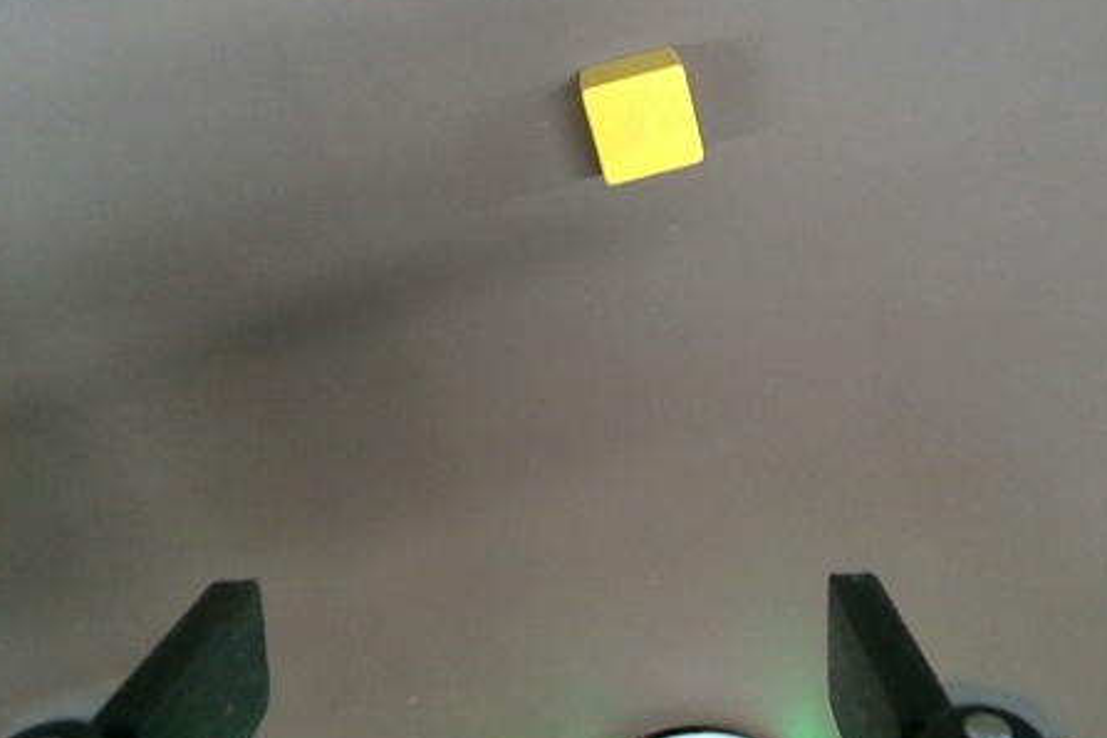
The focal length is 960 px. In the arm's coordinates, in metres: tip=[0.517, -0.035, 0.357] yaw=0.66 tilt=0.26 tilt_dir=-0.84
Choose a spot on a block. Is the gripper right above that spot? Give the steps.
Block: at (640, 120)
Going straight down, the gripper lands at: (567, 104)
Gap right in the image ≈ 0.036 m
Gap up in the image ≈ 0.001 m
Image right, in the arm's axes = (cos(yaw), sin(yaw)) = (cos(0.66), sin(0.66)) = (0.790, 0.613)
Image up, in the arm's axes = (-sin(yaw), cos(yaw)) = (-0.613, 0.790)
Move = gap right × image right + gap up × image up = 0.036 × (0.790, 0.613) + 0.001 × (-0.613, 0.790) = (0.028, 0.023) m
Target = tip + move = (0.517, -0.035) + (0.028, 0.023) = (0.545, -0.012) m
Distance to move = √(0.028² + 0.023²) = 0.036 m
Lined up (within 0.02 m)? 0.036 ≥ 0.02, so no
